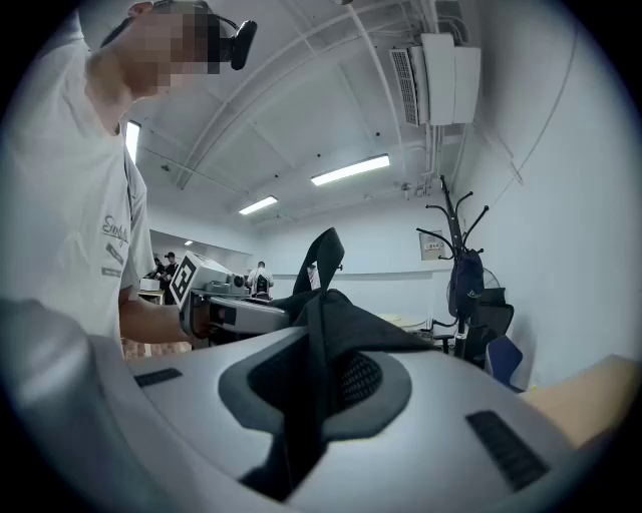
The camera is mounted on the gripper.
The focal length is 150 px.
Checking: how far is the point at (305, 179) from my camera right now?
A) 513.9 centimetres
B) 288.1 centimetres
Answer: B)
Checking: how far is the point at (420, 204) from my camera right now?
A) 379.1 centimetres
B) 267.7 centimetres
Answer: B)
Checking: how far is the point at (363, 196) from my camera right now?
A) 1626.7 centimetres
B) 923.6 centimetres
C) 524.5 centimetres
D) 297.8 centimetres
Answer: D)
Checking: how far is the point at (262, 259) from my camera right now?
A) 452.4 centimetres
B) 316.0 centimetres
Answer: A)
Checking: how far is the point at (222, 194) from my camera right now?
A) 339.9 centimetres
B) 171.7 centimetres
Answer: A)
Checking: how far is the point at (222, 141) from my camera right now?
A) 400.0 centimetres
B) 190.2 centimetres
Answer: B)
